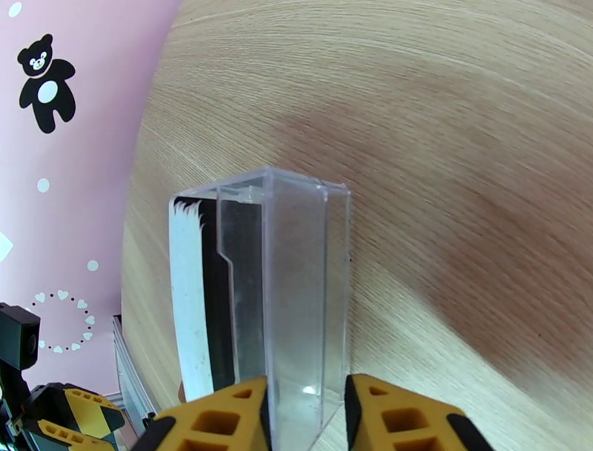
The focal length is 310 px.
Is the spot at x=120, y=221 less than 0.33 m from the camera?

Nope

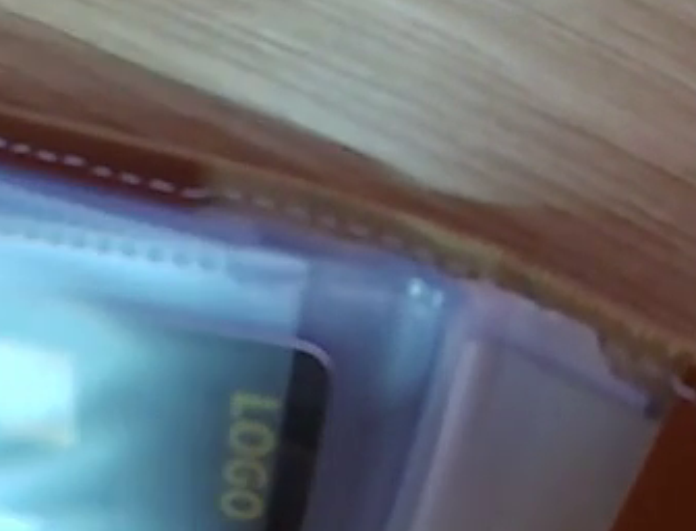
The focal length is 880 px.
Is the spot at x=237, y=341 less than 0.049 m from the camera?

Nope

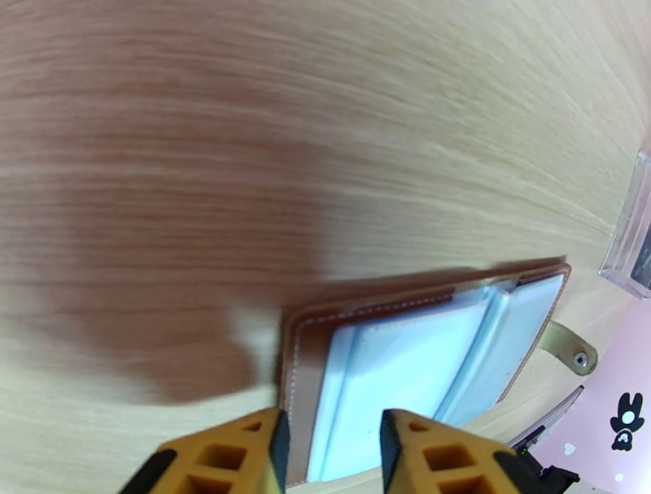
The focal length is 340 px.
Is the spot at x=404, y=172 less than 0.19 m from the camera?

Yep

